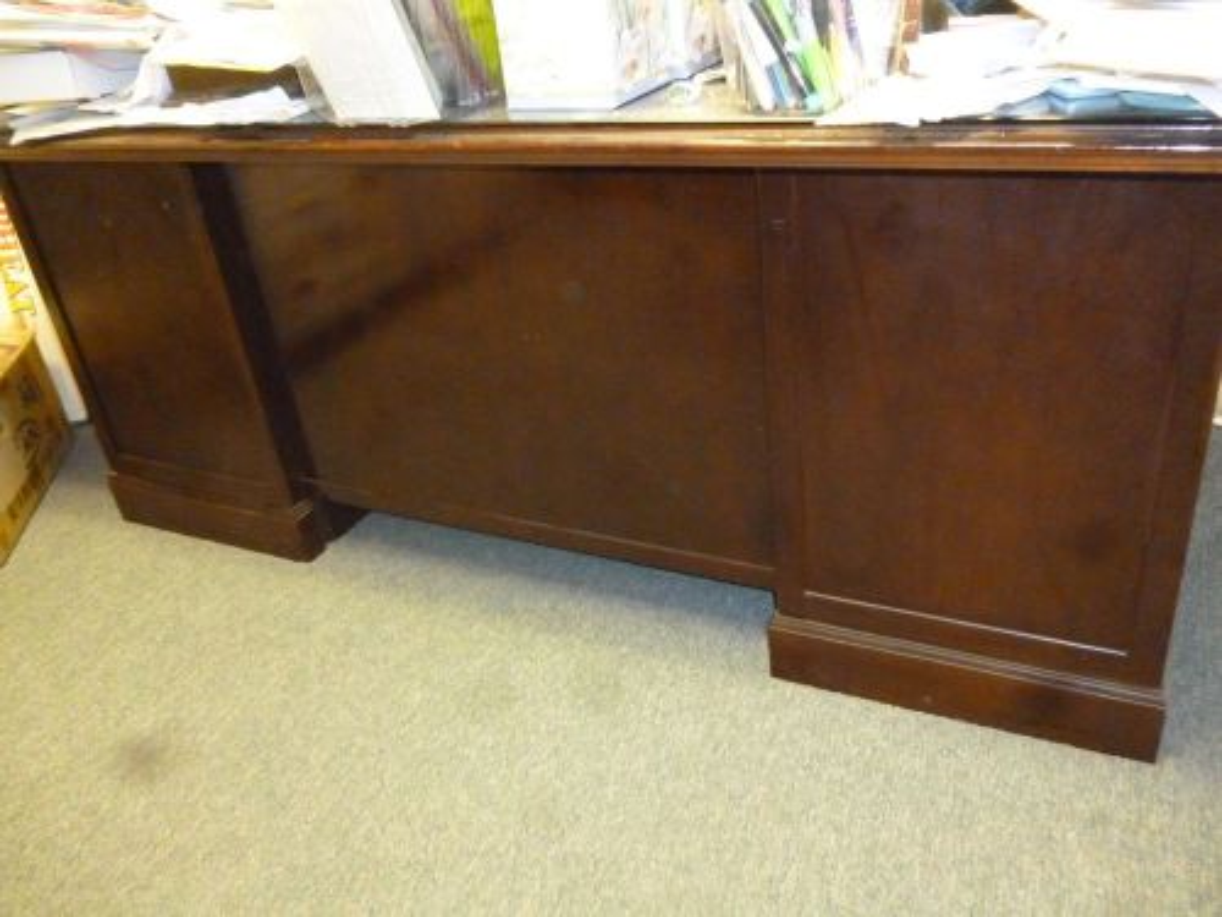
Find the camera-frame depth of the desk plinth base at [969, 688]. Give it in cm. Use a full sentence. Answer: In this image, the depth of the desk plinth base at [969, 688] is roughly 174.0 centimeters.
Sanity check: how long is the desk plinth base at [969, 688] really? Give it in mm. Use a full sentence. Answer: From one end to the other, the desk plinth base at [969, 688] is roughly 470 millimeters.
